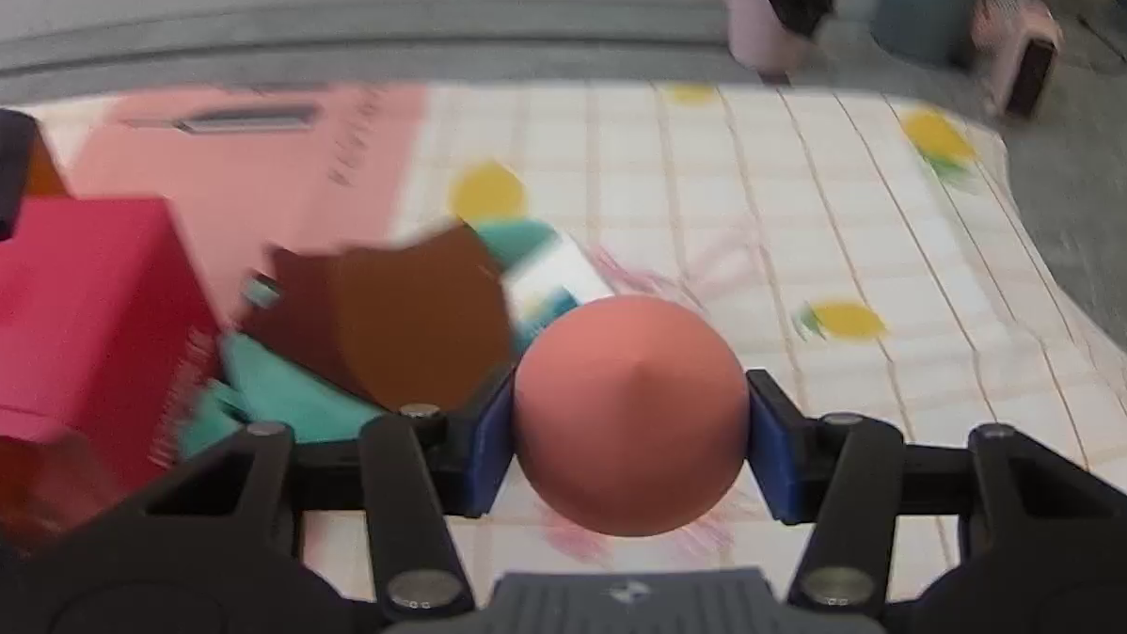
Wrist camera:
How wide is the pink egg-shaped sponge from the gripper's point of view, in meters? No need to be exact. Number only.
0.05
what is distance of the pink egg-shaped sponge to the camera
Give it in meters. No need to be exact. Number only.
0.12
